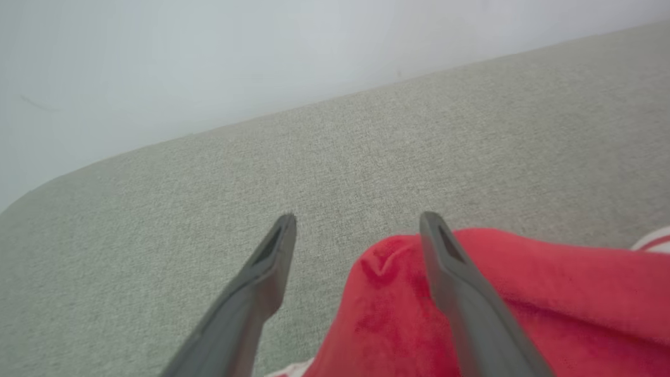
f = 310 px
depth of point (x=541, y=72)	25 centimeters.
depth of point (x=126, y=167)	27 centimeters.
depth of point (x=586, y=3)	39 centimeters.
depth of point (x=433, y=201)	17 centimeters.
depth of point (x=161, y=162)	26 centimeters.
